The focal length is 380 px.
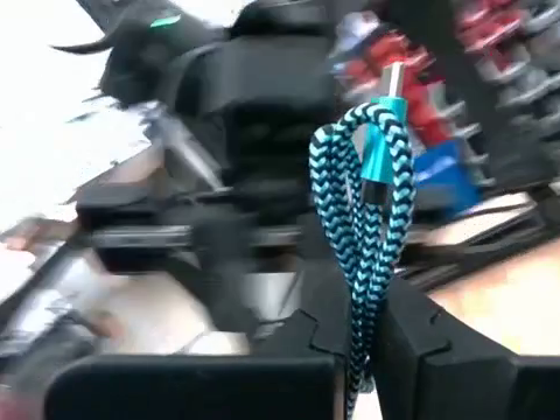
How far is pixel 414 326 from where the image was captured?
0.215 ft

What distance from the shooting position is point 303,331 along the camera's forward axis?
0.212ft

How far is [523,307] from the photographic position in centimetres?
43.9

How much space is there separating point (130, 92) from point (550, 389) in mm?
248

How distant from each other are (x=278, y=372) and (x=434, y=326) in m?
0.04

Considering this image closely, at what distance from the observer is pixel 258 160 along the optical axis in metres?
0.20

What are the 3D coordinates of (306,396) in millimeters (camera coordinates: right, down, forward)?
(3, 18, 36)

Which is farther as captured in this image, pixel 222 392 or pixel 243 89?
pixel 243 89

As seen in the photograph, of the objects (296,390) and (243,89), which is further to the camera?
(243,89)

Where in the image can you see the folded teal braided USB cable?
(364, 197)

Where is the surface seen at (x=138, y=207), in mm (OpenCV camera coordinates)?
(-74, -1, 207)

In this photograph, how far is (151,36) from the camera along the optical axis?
237 mm

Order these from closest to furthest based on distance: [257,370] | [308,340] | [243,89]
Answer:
[257,370] → [308,340] → [243,89]

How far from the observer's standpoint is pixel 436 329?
0.06 m

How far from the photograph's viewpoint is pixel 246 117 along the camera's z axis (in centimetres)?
18.3

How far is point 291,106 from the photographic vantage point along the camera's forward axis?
0.18 meters

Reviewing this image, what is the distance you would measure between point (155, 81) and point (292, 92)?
0.10 meters
